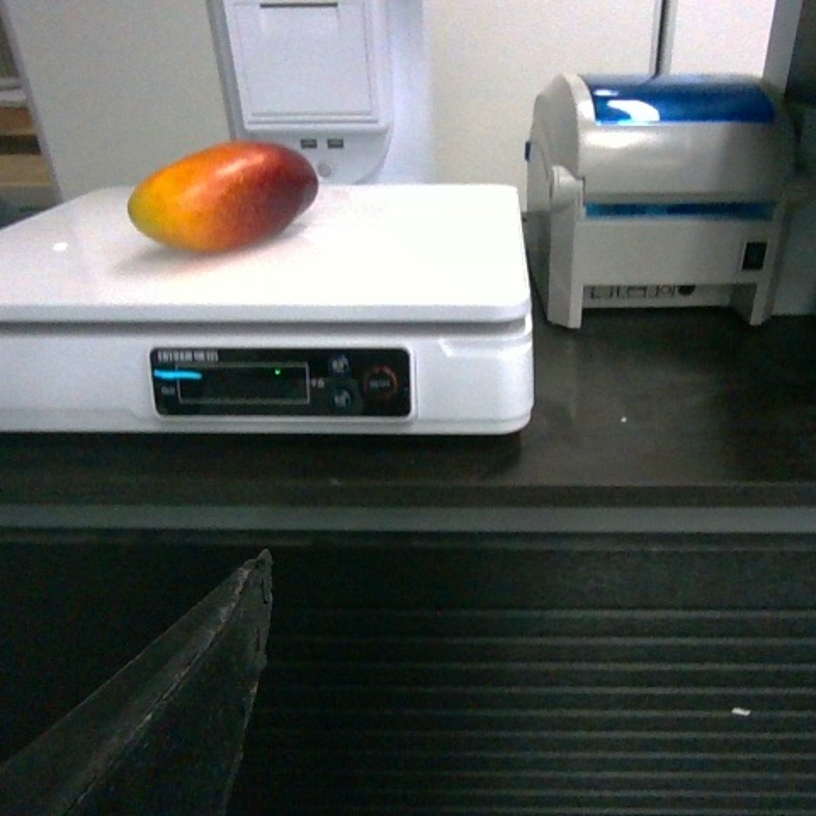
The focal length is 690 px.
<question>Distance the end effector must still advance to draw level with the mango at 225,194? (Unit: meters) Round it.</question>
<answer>0.31 meters</answer>
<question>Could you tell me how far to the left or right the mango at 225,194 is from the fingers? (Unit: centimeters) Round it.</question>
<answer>left 15 centimeters</answer>
